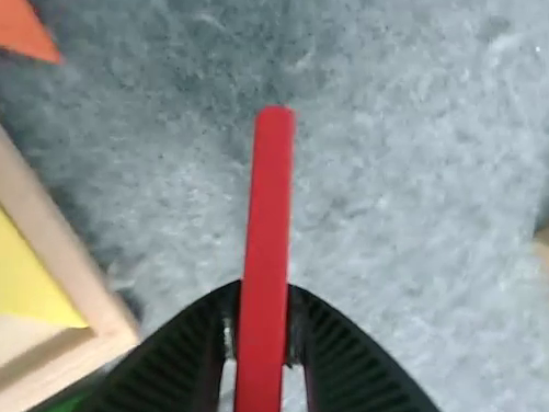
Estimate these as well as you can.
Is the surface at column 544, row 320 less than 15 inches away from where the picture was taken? yes
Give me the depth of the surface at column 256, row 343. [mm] 108 millimeters
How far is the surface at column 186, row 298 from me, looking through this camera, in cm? 17.2 centimeters
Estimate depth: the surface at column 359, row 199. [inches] 6.9 inches
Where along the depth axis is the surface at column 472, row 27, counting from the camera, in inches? 6.7 inches
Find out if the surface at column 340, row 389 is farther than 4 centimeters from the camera yes
